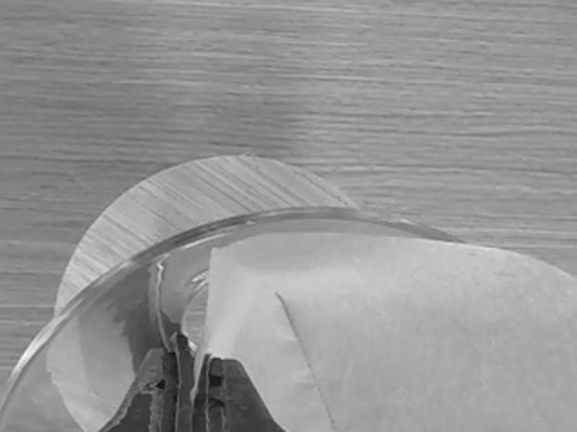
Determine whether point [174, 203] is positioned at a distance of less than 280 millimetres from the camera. Yes
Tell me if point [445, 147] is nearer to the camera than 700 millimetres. Yes
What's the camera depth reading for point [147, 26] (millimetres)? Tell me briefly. About 353 millimetres from the camera.
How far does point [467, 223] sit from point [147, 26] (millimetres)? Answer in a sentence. My estimate is 173 millimetres.
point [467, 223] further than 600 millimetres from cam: No
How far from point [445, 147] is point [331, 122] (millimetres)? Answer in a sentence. It's about 55 millimetres.
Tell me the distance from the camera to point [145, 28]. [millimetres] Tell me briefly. About 353 millimetres.
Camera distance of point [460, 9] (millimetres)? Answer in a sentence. That's 374 millimetres.
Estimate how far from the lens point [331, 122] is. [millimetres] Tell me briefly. Roughly 366 millimetres.
